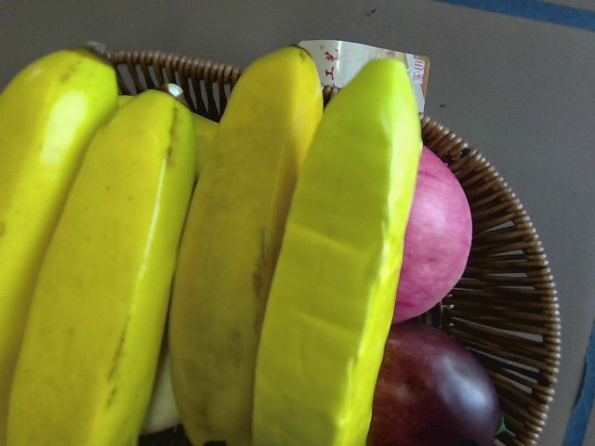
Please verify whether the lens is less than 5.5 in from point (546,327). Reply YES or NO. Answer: NO.
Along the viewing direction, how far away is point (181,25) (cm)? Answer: 24.3 cm.
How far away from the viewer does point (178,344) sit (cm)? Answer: 14.7 cm.
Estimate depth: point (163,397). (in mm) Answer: 152 mm.
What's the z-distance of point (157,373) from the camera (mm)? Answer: 150 mm.
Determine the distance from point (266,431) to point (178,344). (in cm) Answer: 4.1 cm.
